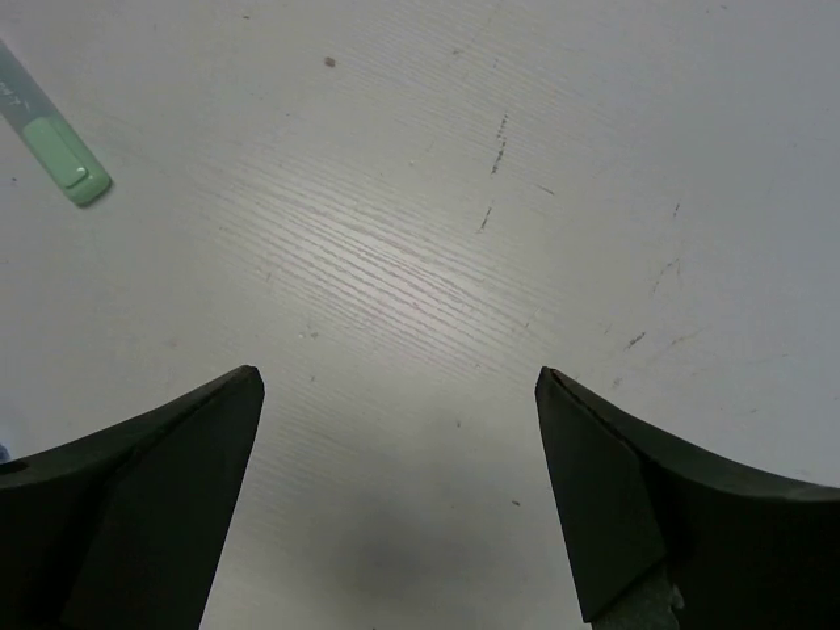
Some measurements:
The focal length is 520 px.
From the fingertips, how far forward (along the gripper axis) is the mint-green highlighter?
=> about 7.1 inches
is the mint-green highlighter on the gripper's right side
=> no
